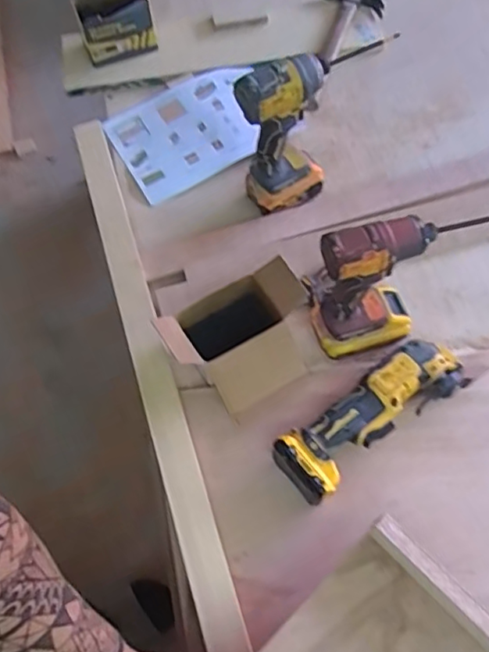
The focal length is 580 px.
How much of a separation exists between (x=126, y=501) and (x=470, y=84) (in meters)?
1.031

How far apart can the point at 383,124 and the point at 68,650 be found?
90.9cm

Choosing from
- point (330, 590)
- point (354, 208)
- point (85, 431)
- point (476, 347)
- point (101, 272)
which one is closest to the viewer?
point (330, 590)

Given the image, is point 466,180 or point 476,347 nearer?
point 476,347

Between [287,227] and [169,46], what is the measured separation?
1.614 feet

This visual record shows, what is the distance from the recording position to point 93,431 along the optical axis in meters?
1.279

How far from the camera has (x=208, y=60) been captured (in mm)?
1157

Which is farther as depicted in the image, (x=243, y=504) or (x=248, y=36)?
(x=248, y=36)

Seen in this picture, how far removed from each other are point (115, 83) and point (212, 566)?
862 mm

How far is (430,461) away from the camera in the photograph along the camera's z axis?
730 millimetres

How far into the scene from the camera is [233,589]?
68.1 centimetres

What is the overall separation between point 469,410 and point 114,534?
75.5 centimetres

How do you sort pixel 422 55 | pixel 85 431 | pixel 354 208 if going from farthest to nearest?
pixel 85 431 → pixel 422 55 → pixel 354 208

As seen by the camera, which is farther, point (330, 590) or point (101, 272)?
point (101, 272)

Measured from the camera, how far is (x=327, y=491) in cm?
66.7

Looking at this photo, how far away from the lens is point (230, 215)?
934mm

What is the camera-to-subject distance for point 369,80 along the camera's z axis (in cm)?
105.6

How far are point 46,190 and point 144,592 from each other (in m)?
1.132

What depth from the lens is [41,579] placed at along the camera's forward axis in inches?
15.33

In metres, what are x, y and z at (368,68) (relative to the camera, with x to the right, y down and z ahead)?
(0.226, -0.469, 1.064)

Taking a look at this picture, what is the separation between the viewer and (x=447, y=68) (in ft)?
3.520

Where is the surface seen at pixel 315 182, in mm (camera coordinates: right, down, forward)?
(111, -226, 918)

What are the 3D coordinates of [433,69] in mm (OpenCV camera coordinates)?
(346, -470, 1069)
